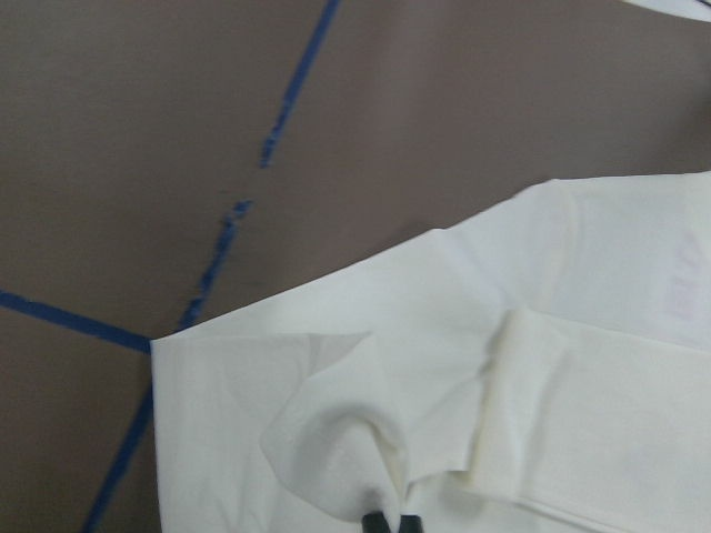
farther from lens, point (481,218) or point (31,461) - Point (481,218).
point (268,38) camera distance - 415 millimetres.
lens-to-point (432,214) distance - 377 millimetres.
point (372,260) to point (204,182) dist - 133 millimetres.
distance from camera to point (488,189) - 387 millimetres.
